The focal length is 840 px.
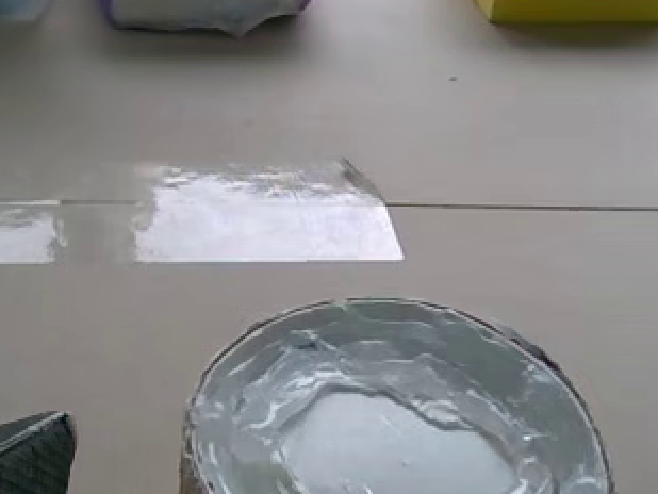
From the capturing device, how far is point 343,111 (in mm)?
338

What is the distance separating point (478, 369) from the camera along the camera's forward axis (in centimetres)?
11.5

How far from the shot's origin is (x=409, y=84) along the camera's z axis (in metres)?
0.36

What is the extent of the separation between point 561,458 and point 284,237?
0.562 feet

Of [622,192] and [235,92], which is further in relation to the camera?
[235,92]

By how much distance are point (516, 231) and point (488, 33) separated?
162 millimetres

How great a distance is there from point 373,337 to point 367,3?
0.34m

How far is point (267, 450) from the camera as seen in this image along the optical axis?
10.2cm

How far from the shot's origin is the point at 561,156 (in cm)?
31.9

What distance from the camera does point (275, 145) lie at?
1.031ft

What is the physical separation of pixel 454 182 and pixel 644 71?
13.9cm

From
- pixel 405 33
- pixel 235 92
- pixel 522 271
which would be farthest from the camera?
pixel 405 33

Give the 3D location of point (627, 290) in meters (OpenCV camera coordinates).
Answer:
(0.090, 0.014, 0.256)

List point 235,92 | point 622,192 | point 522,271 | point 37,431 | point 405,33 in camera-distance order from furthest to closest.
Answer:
point 405,33
point 235,92
point 622,192
point 522,271
point 37,431

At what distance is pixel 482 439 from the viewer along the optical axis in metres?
0.11

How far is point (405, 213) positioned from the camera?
0.926ft

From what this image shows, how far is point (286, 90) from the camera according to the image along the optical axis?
0.35 m

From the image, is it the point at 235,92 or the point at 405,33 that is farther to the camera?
the point at 405,33

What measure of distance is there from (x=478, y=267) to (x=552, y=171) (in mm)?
68

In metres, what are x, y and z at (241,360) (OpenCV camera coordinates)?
(-0.012, 0.016, 0.112)

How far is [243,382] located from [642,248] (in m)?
0.20

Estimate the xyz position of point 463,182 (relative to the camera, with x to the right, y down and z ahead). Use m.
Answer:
(0.047, -0.022, 0.300)

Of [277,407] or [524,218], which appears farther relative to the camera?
[524,218]
